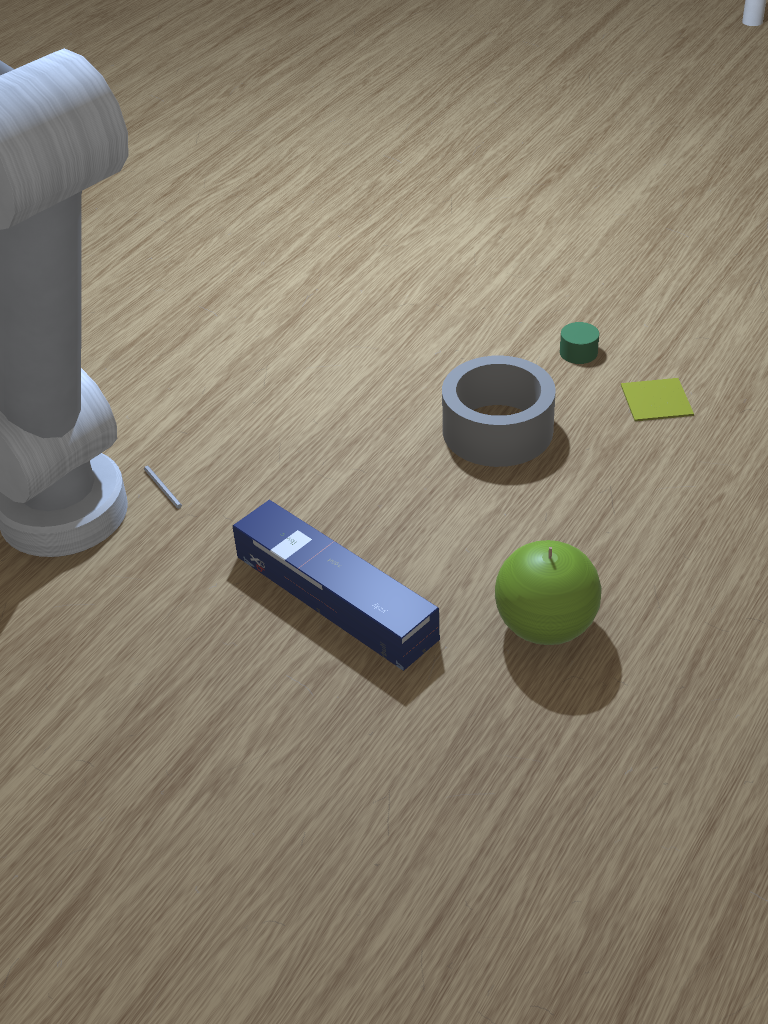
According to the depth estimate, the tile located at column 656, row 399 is 48 in from the camera.
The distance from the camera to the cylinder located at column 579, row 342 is 50 in.
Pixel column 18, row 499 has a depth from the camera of 42 in.
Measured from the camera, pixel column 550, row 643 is 39 in away.
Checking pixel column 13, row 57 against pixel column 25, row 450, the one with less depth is pixel column 25, row 450.
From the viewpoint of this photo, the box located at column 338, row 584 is 40 in away.
